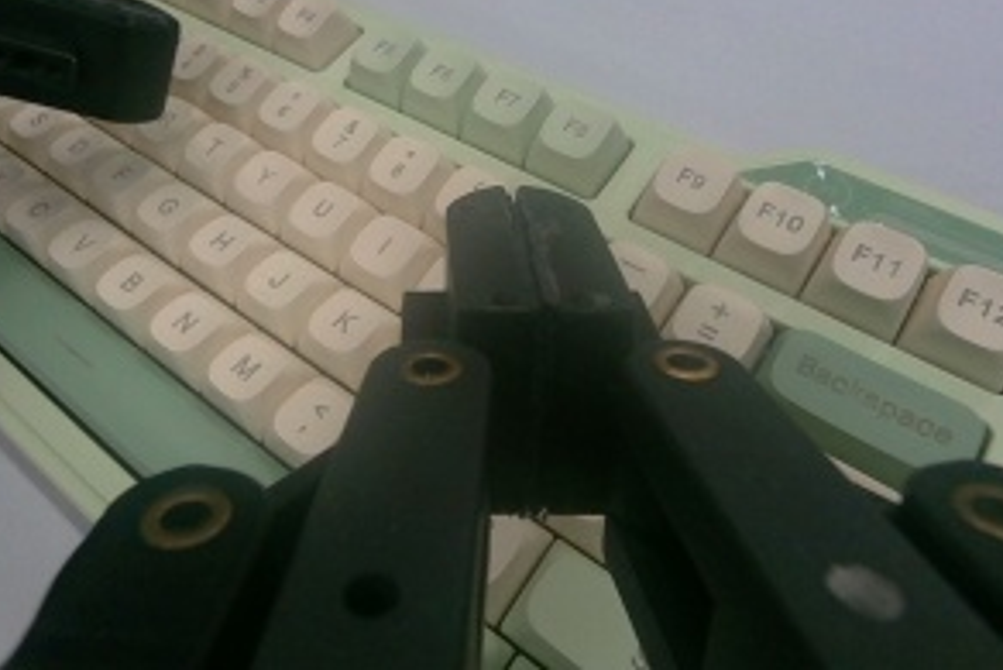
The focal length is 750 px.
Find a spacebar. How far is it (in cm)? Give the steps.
Position in the image: (115, 386)
Opposite edges: (65, 406), (121, 337)
Size in pixels = sqrt((121 - 65)^2 + (406 - 337)^2) = 89 px
True size: about 1.7 cm
Distance = focal length * true size / size in pixels = 750 * 1.7 / 89 = 14.3 cm
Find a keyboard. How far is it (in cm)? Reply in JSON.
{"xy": [142, 280], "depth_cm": 16.4}
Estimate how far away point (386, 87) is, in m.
0.189
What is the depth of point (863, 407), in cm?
12.6
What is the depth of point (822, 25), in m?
0.239
